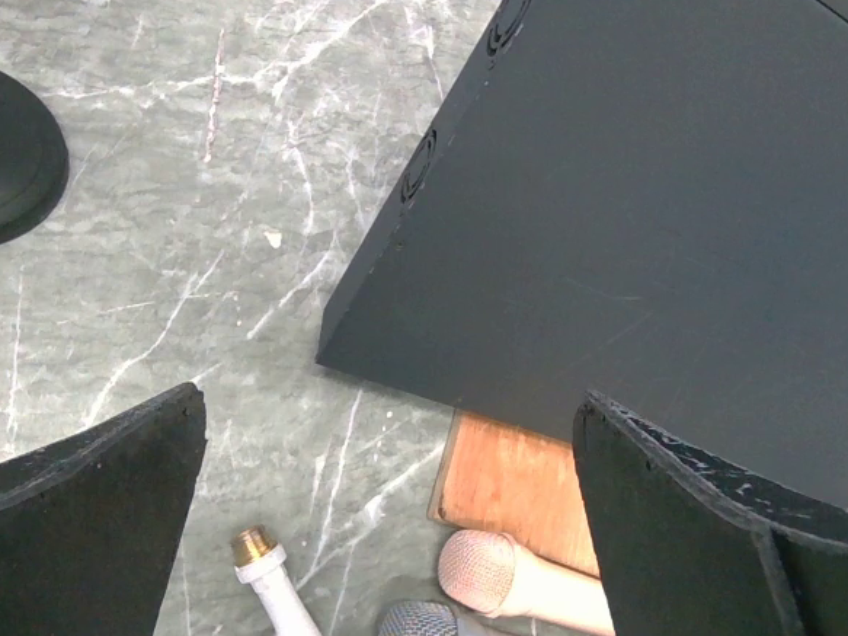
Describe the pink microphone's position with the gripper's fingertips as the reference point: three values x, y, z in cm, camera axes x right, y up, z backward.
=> [5.5, -12.9, -21.1]
